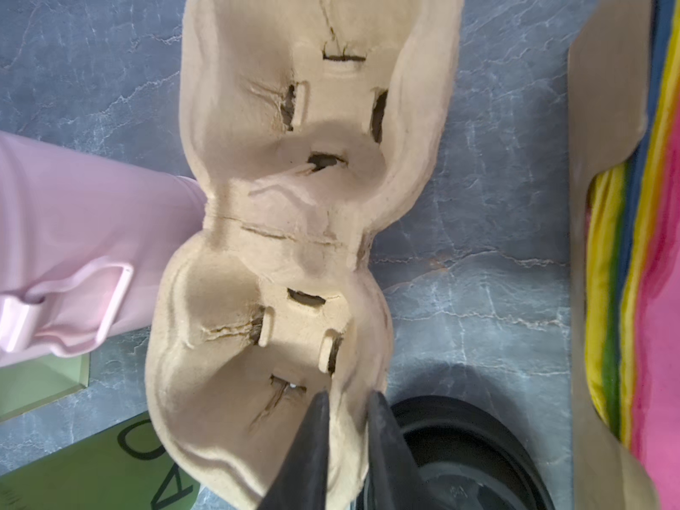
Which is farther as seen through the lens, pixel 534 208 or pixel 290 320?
pixel 290 320

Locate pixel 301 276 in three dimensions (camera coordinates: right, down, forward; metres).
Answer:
(-0.014, 0.007, 0.110)

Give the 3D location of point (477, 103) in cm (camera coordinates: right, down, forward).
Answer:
(6.8, -7.1, 13.8)

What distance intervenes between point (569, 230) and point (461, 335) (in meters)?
0.067

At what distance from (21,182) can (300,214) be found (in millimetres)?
95

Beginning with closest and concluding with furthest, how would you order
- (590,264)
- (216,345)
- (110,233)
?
(590,264), (110,233), (216,345)

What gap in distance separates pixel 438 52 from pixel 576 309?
0.114 m

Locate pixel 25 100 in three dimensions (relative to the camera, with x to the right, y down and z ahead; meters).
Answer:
(-0.287, -0.132, 0.265)

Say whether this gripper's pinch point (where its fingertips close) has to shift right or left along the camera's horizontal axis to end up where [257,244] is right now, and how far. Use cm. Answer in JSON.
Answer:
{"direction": "left", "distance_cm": 3.4}

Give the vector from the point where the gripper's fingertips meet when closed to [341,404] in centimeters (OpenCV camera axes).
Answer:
(-0.1, 0.0, 0.2)

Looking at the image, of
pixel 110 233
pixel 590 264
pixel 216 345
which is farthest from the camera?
pixel 216 345

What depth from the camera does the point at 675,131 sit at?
0.072 m

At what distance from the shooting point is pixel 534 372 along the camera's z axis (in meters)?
0.134

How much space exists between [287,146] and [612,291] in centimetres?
14.0

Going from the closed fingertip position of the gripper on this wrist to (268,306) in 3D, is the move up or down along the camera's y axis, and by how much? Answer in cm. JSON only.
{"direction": "up", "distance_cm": 2.2}

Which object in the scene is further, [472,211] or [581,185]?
[472,211]

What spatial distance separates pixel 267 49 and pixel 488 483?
19.7cm

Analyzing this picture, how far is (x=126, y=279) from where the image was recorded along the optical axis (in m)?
0.128

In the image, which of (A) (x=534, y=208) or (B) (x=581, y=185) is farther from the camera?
(A) (x=534, y=208)

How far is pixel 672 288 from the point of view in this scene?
78 millimetres

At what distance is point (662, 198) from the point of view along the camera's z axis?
76 mm

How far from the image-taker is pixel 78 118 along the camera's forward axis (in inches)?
9.47

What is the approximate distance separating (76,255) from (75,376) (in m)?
0.187

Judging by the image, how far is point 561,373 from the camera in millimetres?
130

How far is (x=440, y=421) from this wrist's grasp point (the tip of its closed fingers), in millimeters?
59

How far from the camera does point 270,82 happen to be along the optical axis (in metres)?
0.135

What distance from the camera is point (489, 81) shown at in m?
0.136
